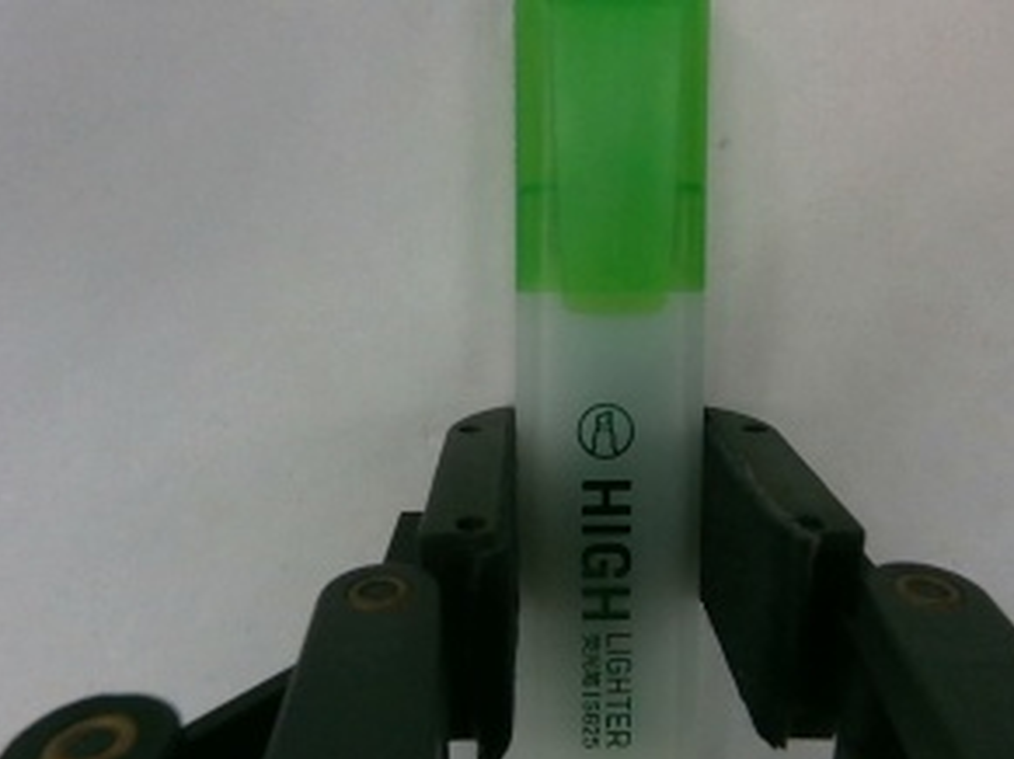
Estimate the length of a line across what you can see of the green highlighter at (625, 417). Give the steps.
Physical size: about 2.1 cm
Edges: (518, 417), (700, 418)
Size in the image = sqrt((700 - 518)^2 + (418 - 417)^2) = 182 px
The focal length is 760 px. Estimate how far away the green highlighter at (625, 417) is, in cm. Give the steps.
Depth = focal length * physical size / size in the image = 760 * 2.1 / 182 = 8.8 cm
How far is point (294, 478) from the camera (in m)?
0.120
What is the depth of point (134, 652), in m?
0.124
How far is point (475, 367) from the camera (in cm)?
11.7
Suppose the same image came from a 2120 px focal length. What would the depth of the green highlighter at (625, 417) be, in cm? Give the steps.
Depth = focal length * physical size / size in the image = 2120 * 2.1 / 182 = 24.5 cm
